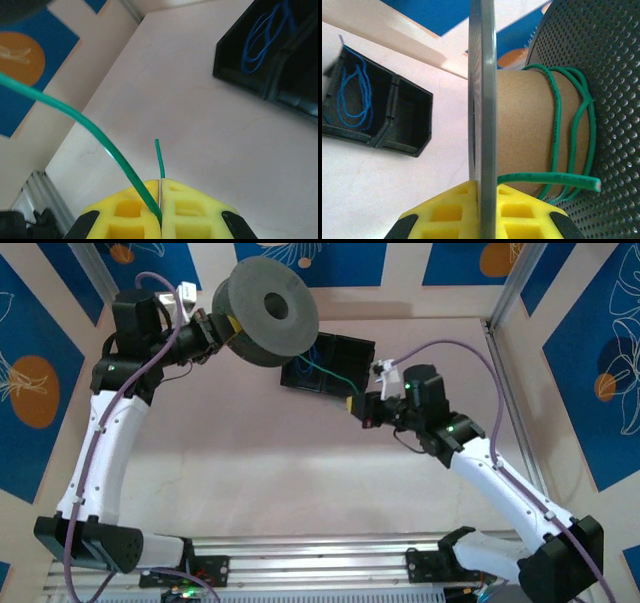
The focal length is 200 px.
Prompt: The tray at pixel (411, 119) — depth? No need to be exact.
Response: 56 cm.

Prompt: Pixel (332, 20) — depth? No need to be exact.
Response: 46 cm.

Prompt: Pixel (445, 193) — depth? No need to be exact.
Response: 8 cm.

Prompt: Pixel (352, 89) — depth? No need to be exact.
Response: 44 cm.

